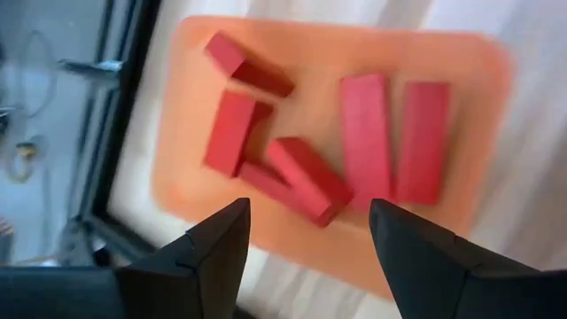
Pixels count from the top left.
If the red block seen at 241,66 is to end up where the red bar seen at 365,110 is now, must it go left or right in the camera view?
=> right
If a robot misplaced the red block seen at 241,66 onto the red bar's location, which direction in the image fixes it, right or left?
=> left
